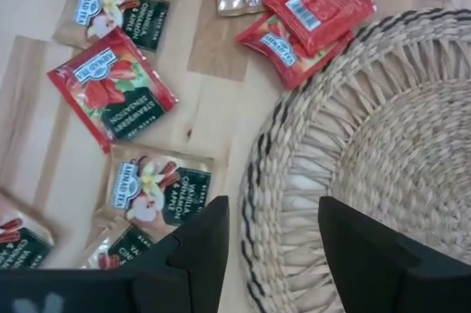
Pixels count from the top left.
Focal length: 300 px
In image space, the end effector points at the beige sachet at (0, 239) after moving down.
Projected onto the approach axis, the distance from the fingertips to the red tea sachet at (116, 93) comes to 13 centimeters.
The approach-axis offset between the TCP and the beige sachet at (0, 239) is 7 centimeters.
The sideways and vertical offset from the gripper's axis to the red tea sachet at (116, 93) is 11 centimeters to the left and 2 centimeters up.
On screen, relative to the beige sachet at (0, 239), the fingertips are higher.
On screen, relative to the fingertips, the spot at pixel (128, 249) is lower.
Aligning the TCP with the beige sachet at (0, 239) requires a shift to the left.
